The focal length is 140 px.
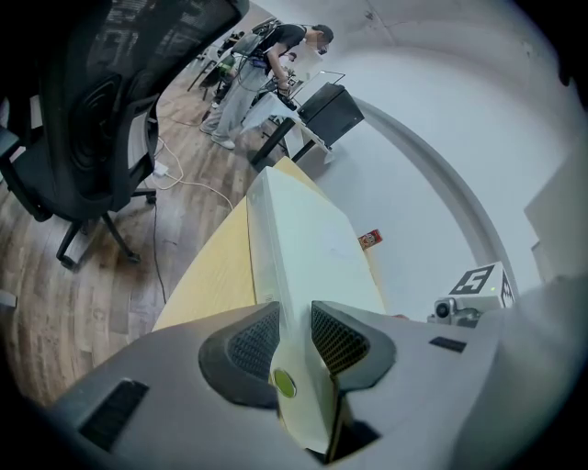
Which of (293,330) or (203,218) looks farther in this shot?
(203,218)

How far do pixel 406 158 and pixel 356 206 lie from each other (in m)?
0.660

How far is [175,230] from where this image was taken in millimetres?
691

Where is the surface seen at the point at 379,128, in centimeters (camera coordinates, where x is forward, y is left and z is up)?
(118.4, -95.2, 118.7)

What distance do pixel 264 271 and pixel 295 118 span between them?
134.5 cm

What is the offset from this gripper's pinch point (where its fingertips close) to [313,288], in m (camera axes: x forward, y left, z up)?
(0.018, -0.010, 0.000)

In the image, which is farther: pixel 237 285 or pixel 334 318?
pixel 237 285

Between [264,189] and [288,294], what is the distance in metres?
0.113

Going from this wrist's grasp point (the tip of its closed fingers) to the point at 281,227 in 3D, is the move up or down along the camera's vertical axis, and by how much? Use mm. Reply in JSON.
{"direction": "up", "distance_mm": 60}

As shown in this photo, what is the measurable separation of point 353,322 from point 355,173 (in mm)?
1536

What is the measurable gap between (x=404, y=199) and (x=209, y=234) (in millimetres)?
1486

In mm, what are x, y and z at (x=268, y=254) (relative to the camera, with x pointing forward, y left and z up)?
(132, 25, -20)

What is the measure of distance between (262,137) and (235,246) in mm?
2674

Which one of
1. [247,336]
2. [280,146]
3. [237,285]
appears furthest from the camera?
[280,146]

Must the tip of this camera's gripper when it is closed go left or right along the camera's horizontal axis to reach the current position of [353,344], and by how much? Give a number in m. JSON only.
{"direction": "right", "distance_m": 0.025}

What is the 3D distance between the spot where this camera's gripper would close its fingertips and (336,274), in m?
0.062

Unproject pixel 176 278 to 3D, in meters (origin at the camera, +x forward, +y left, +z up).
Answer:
(0.607, 0.646, -0.247)

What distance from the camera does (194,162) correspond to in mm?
961

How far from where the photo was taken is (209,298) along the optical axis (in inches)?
4.20

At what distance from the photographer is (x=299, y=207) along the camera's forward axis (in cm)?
16.6

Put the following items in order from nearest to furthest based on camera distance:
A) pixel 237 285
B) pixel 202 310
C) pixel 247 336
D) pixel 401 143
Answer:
pixel 247 336
pixel 202 310
pixel 237 285
pixel 401 143

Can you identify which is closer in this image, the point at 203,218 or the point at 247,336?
the point at 247,336

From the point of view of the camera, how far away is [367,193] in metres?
1.175

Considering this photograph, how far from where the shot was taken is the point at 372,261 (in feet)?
1.864

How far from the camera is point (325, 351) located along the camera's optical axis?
0.087 meters

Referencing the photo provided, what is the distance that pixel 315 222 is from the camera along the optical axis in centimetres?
17.5

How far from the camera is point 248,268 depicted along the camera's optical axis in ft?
0.489
